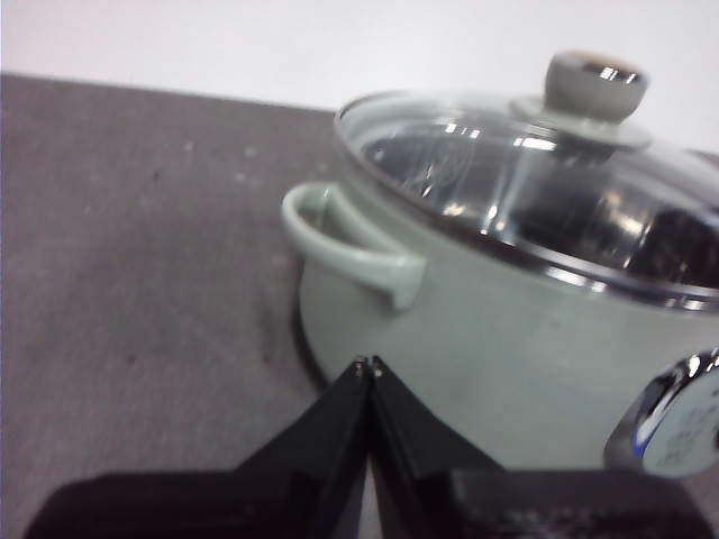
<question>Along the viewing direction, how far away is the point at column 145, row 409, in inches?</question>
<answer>10.5</answer>
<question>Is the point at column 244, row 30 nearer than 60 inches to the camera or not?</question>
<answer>Yes.</answer>
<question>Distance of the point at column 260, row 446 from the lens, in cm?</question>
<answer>26.0</answer>
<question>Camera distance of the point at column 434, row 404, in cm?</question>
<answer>22.5</answer>
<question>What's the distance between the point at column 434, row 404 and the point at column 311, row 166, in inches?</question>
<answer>15.5</answer>
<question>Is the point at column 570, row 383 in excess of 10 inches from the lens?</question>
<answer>No.</answer>
